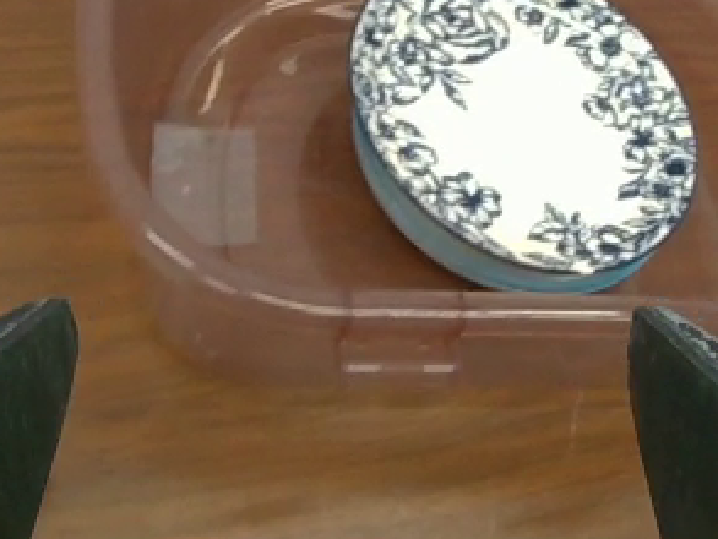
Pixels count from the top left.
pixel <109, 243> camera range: 50 centimetres
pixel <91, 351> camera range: 47 centimetres
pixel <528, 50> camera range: 57 centimetres
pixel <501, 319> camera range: 35 centimetres
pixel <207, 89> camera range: 55 centimetres
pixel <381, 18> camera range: 53 centimetres
